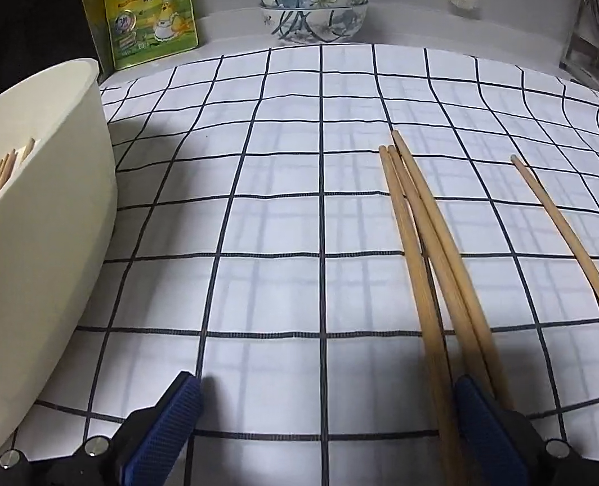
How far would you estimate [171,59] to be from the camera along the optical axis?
38.6 centimetres

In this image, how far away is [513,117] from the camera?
0.782 feet

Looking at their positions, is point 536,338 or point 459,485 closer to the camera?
point 459,485

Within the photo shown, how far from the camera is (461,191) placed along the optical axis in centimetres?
17.6

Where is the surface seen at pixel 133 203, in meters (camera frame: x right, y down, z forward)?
(-0.099, -0.025, 0.188)

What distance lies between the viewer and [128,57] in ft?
1.28

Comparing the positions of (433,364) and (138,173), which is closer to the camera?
(433,364)

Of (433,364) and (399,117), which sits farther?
(399,117)

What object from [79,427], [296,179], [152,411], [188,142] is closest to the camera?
[152,411]

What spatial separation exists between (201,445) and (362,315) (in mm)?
78

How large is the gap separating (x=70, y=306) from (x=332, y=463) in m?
0.12

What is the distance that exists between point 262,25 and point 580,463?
1.667ft

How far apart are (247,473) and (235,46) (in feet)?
1.44

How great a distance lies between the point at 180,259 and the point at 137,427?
9.2cm

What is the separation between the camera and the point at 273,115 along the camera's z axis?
23.7 cm

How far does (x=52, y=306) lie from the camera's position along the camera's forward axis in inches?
4.22

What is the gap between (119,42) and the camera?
0.38 m

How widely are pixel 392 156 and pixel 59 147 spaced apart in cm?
17.1

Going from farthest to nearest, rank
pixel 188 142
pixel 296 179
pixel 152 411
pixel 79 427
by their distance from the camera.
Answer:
pixel 188 142
pixel 296 179
pixel 79 427
pixel 152 411

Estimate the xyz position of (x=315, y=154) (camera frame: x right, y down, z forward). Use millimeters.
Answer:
(9, -53, 202)

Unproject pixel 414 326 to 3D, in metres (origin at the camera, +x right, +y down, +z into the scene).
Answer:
(0.045, 0.032, 0.126)

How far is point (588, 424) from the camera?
0.288ft

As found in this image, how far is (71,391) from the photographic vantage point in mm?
114
